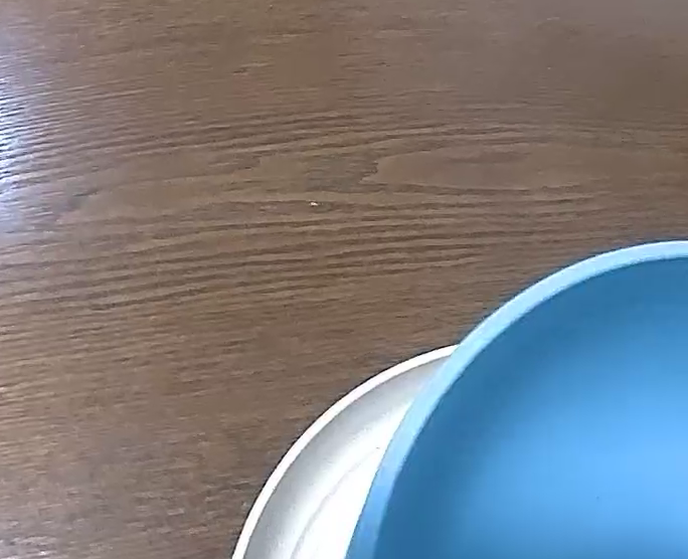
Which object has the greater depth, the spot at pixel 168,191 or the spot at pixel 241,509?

spot at pixel 168,191

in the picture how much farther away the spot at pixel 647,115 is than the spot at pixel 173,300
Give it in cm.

9.2

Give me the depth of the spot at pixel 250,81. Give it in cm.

32.0

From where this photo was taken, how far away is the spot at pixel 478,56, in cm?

35.2

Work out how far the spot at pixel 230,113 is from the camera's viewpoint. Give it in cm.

30.9

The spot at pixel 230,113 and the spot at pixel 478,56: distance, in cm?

12.4

